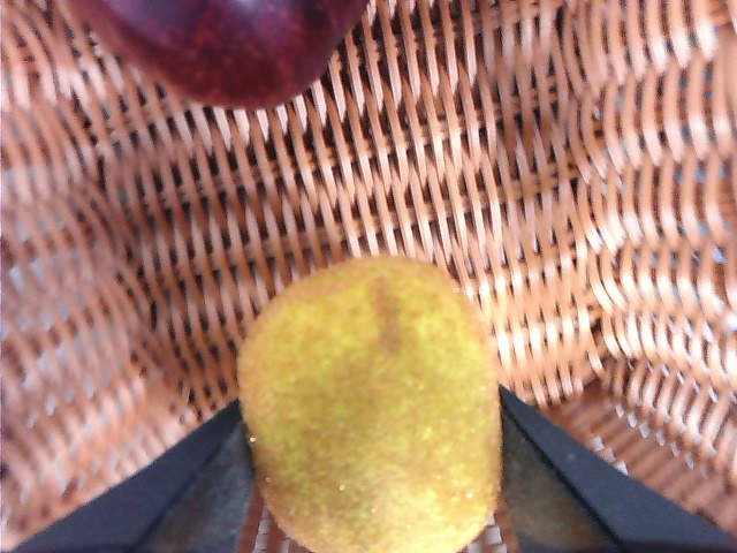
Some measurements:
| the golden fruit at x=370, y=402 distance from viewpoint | 9 cm |
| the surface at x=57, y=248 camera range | 13 cm |
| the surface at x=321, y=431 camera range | 9 cm |
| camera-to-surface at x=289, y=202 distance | 15 cm |
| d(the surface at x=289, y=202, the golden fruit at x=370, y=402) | 8 cm |
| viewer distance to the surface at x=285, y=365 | 9 cm |
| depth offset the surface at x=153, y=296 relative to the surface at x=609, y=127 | 2 cm |
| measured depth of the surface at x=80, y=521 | 7 cm |
